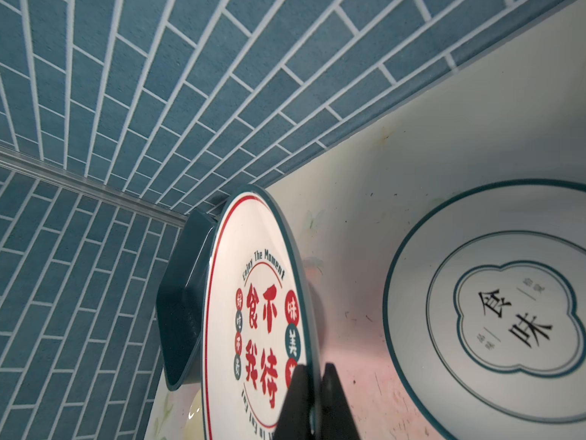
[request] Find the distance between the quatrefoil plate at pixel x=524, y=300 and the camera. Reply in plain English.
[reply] Around 0.17 m.
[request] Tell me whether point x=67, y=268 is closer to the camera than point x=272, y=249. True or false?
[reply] false
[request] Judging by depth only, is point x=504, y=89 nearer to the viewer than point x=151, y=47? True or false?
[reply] true
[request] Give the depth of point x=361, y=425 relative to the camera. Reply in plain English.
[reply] Close to 0.23 m.
